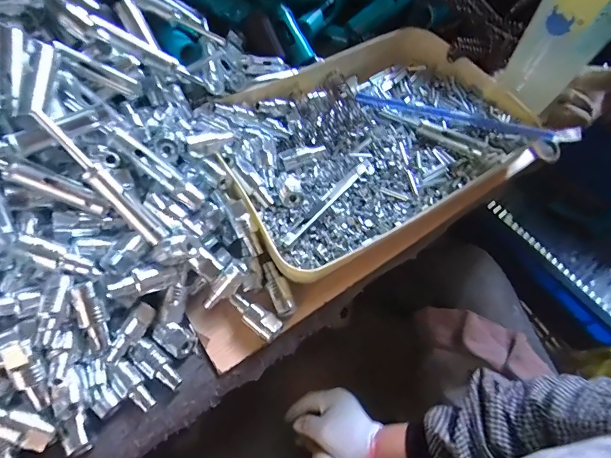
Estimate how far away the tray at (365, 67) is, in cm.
40.9
